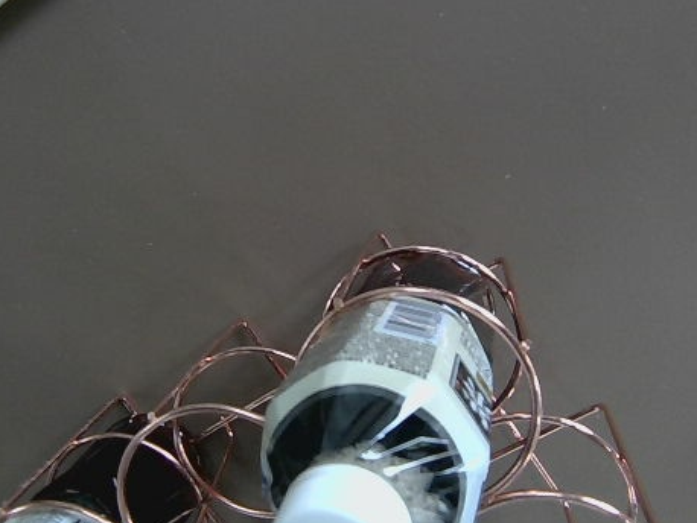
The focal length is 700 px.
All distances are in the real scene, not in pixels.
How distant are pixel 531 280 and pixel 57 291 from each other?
0.249m

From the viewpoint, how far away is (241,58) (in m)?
0.328

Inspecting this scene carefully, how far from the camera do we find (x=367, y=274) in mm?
359

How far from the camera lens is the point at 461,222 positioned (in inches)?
13.85

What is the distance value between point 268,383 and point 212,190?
0.112 meters

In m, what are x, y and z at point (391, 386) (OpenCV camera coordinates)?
(0.011, 0.031, 0.179)

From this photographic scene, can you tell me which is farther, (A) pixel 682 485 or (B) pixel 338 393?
(A) pixel 682 485

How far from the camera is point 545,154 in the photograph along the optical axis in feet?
1.113

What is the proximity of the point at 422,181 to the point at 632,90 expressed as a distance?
10.4 cm

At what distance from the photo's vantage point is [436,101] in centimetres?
33.2

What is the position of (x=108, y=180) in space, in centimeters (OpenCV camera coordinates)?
(-12.1, -4.1, 35.0)

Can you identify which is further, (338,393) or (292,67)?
(292,67)

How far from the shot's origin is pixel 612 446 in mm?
391

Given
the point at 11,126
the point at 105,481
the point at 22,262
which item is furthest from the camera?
the point at 22,262

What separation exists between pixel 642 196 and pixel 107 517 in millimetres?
282

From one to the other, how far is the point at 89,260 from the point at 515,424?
0.802 ft

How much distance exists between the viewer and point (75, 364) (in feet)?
1.269

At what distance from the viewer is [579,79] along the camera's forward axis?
1.072ft

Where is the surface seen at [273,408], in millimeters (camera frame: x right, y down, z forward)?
(-21, 40, 192)

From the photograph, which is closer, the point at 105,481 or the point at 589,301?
the point at 105,481

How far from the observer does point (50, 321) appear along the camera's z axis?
0.378 m

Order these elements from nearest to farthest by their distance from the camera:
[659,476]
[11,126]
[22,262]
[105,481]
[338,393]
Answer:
[338,393], [105,481], [11,126], [22,262], [659,476]

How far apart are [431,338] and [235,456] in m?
0.235
